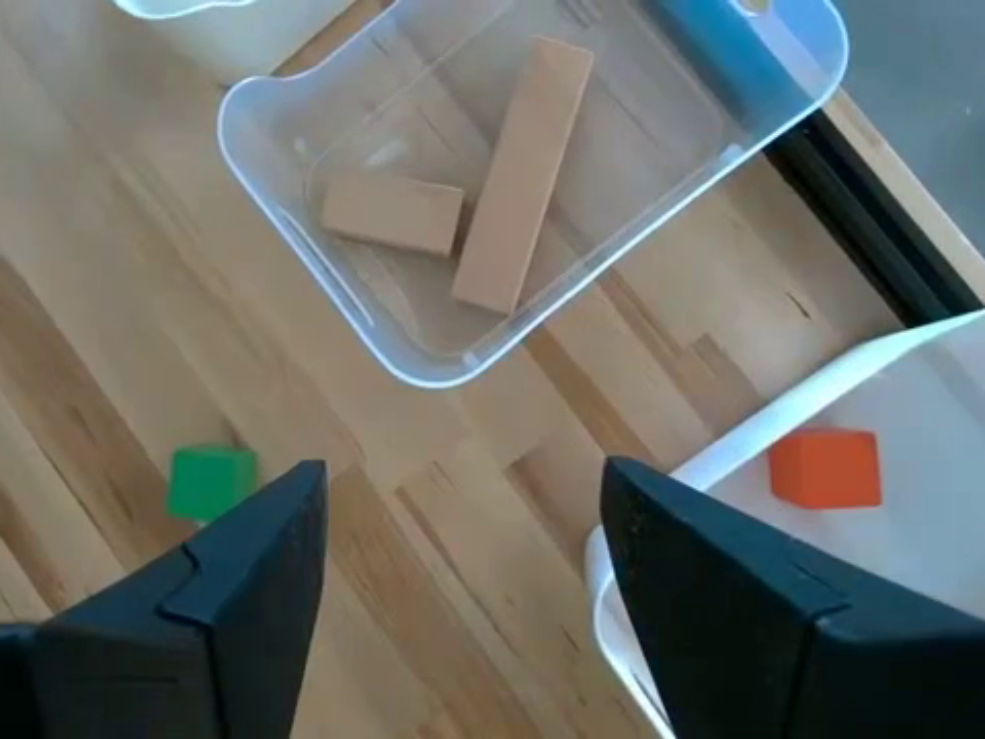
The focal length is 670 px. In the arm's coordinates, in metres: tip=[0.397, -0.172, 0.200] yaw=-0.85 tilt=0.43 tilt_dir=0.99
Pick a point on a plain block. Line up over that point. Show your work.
Plain block: at (530, 142)
Where the gripper would land: (483, 435)
Error right in the picture ≈ 0.021 m
Error up in the picture ≈ 0.130 m
Picture right, in the arm's axes = (cos(yaw), sin(yaw)) = (cos(-0.85), sin(-0.85)) = (0.660, -0.751)
Picture up, in the arm's axes = (-sin(yaw), cos(yaw)) = (0.751, 0.660)
Move = error right × picture right + error up × picture up = 0.021 × (0.660, -0.751) + 0.130 × (0.751, 0.660) = (0.111, 0.070) m
New position = tip + move = (0.397, -0.172) + (0.111, 0.070) = (0.508, -0.102) m
Distance to move = √(0.111² + 0.070²) = 0.131 m
Lined up to begin with (within 0.02 m)? 0.131 ≥ 0.02, so no
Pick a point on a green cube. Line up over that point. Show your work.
Green cube: at (216, 471)
Where the gripper would land: (483, 435)
Error right in the picture ≈ -0.117 m
Error up in the picture ≈ -0.015 m
Picture right, in the arm's axes = (cos(yaw), sin(yaw)) = (cos(-0.85), sin(-0.85)) = (0.660, -0.751)
Picture up, in the arm's axes = (-sin(yaw), cos(yaw)) = (0.751, 0.660)
Move = error right × picture right + error up × picture up = -0.117 × (0.660, -0.751) + (-0.015) × (0.751, 0.660) = (-0.088, 0.078) m
New position = tip + move = (0.397, -0.172) + (-0.088, 0.078) = (0.309, -0.094) m
Distance to move = √((-0.088)² + 0.078²) = 0.118 m
Lined up to begin with (within 0.02 m)? 0.118 ≥ 0.02, so no
